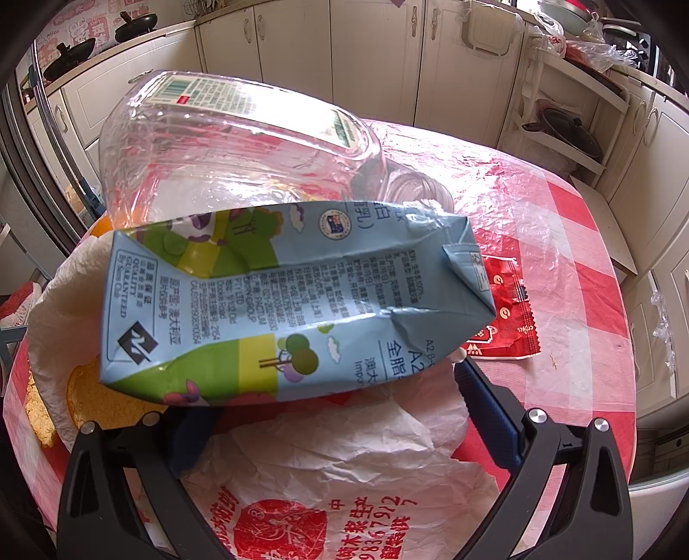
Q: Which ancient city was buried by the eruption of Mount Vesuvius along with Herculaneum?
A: Pompeii was buried by the eruption in AD 79.
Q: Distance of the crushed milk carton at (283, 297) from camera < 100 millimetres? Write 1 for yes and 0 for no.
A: 1
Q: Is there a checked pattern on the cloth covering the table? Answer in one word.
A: Yes
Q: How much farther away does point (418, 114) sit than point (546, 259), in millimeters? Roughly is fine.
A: 747 millimetres.
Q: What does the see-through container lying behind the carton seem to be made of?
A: It seems to be made of clear plastic.
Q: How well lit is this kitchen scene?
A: Bright and fairly even
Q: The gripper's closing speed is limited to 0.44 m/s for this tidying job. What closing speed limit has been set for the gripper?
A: The gripper's closing speed is limited to 0.44 m/s.
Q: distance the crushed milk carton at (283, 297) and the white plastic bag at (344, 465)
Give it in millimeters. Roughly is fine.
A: 57 millimetres.
